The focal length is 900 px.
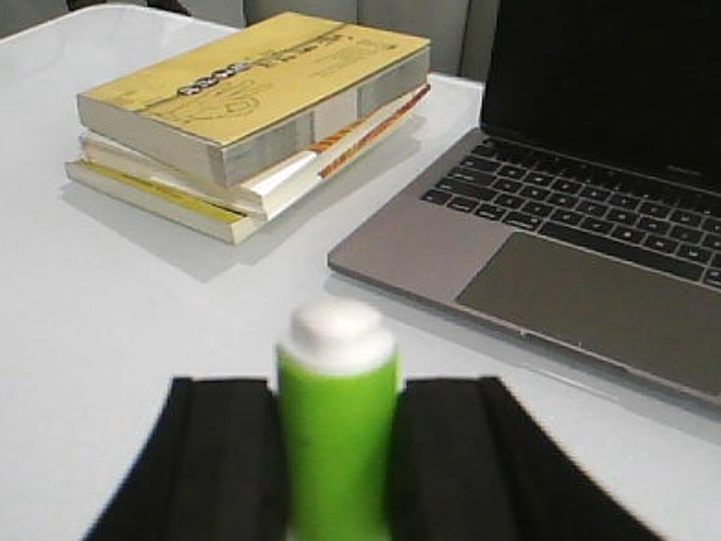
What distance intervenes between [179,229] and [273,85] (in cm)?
11.6

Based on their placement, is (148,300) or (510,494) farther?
(148,300)

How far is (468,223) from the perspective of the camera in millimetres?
567

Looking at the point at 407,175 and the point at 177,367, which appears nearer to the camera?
the point at 177,367

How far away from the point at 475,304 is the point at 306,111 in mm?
169

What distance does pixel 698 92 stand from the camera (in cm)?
59.2

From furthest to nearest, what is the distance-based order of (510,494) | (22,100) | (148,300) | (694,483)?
(22,100)
(148,300)
(694,483)
(510,494)

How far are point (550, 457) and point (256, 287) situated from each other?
434 mm

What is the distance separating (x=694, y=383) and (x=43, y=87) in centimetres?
57.4

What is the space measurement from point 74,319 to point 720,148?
41.8 centimetres

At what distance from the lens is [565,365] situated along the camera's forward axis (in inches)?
18.66

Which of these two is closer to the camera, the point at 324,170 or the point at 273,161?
the point at 273,161

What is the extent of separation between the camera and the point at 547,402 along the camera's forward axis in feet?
1.480

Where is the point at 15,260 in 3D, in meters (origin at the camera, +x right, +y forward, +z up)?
(-0.210, 0.546, 0.006)

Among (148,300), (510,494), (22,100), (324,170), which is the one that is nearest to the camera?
(510,494)

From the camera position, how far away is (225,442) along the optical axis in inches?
4.02

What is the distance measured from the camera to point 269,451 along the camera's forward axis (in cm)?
10.2

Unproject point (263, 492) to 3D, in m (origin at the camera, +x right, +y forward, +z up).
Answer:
(-0.010, 0.095, -0.023)

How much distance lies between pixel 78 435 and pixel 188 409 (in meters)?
0.344

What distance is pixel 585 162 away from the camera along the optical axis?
63.5 cm

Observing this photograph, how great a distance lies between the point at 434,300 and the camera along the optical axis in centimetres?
50.2

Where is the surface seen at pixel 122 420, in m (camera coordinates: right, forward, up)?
(-0.114, 0.437, -0.072)

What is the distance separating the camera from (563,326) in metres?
0.485
